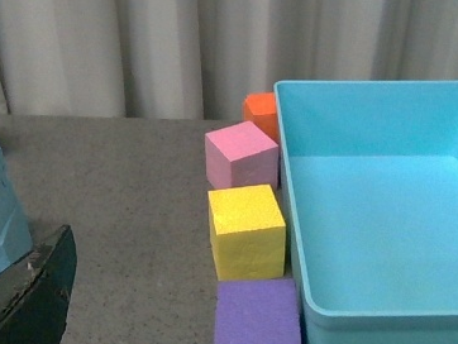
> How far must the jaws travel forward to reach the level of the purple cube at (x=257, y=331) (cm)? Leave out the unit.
14.8
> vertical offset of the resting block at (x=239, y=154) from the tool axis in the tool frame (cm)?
down 21.6
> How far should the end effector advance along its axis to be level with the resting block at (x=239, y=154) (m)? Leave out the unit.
0.360
